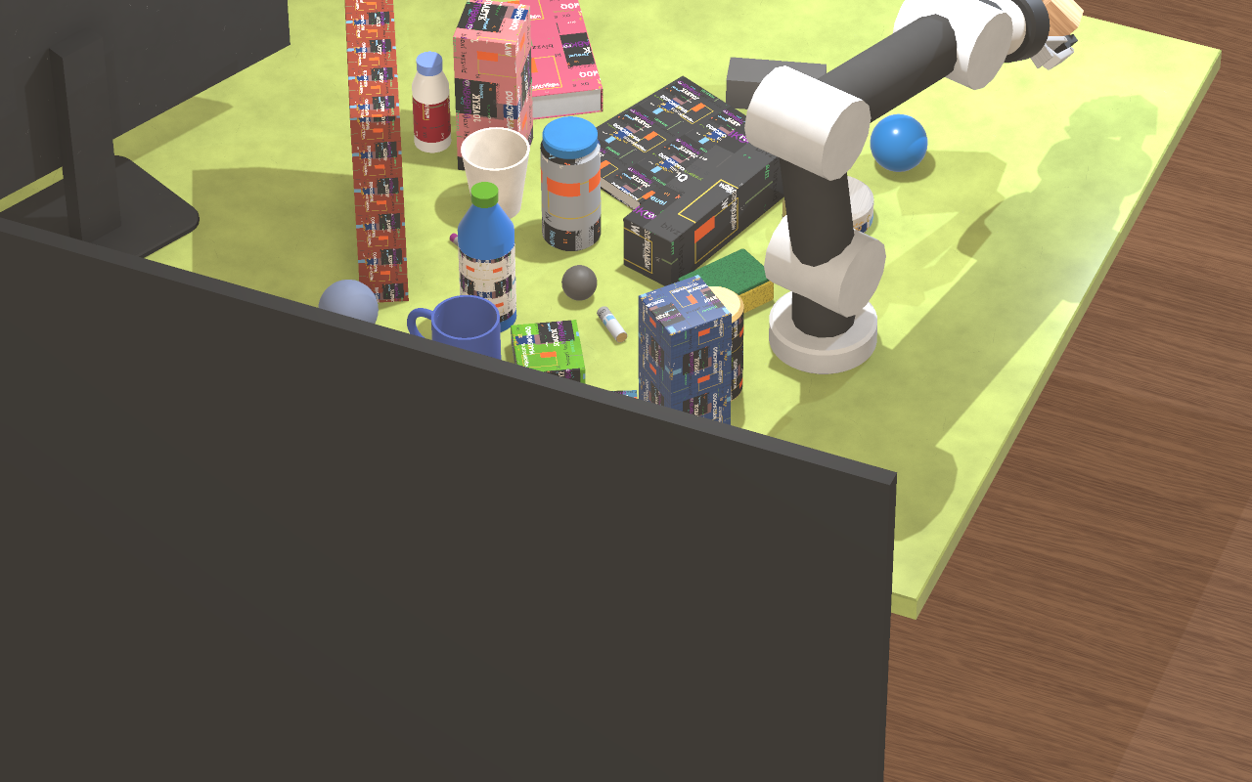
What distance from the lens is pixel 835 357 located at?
16.876ft

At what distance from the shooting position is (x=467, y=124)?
5385mm

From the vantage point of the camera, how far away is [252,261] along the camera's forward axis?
5314mm

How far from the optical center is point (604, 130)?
17.905 feet

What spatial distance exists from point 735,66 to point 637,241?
344mm

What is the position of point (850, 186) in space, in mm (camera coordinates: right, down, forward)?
(256, -234, 5352)

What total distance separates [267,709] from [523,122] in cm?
74.1

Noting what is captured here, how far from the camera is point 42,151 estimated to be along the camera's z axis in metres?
5.23

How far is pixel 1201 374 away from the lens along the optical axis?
6.25 m

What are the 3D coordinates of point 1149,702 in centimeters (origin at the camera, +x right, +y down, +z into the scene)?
(64.7, 38.5, 579.7)

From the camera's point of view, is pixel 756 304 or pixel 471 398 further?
pixel 756 304

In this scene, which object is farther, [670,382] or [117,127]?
[117,127]

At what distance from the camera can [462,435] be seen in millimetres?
4828

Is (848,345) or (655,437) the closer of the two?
(655,437)

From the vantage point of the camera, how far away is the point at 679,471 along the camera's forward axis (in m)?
4.73

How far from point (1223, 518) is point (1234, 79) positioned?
922 mm

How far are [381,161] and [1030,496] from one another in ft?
4.25
